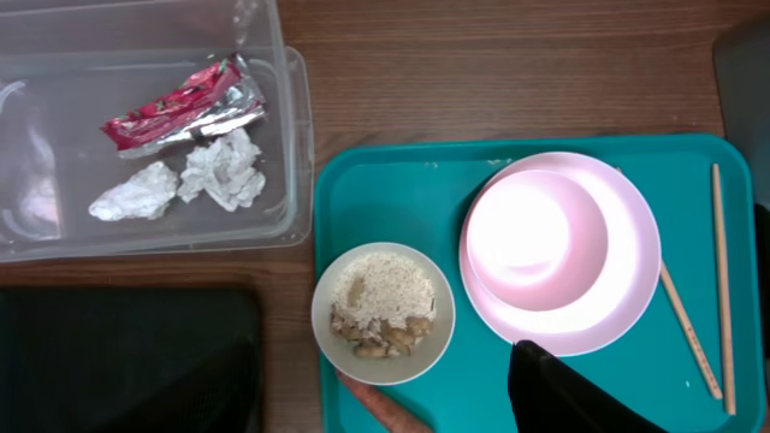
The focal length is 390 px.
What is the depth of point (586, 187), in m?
0.364
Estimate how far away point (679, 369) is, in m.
0.375
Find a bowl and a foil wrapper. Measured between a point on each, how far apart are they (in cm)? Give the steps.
Bowl: pixel (391, 371), depth ≈ 33.8 cm
Foil wrapper: pixel (214, 104), depth ≈ 33.6 cm
Difference across the image ≈ 27.7 cm
Depth difference = 33.8 - 33.6 = 0.2 cm
Distance = sqrt(difference across the image^2 + depth difference^2) = sqrt(27.7^2 + 0.2^2) = 27.7 cm
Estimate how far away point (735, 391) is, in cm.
37.2
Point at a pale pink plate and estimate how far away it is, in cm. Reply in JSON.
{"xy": [573, 330], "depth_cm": 36.8}
